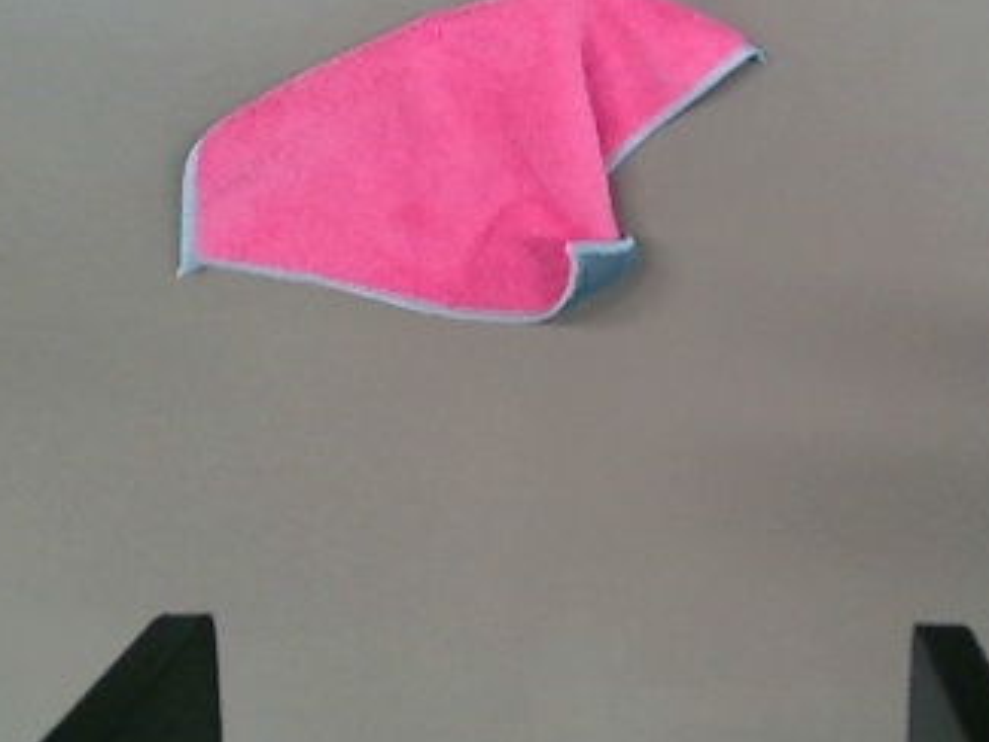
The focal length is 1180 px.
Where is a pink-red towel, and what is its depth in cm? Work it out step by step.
Location: (424, 168)
Edge pixels: (253, 273), (751, 47)
Size in pixels = √((751 - 253)² + (273 - 47)²) = 547 px
Real size ≈ 26.6 cm
Distance = focal length · real size / size in pixels = 1180 · 26.6 / 547 = 57.4 cm
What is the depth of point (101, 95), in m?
0.564
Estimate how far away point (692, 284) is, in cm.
58.2
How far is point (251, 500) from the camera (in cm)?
59.9
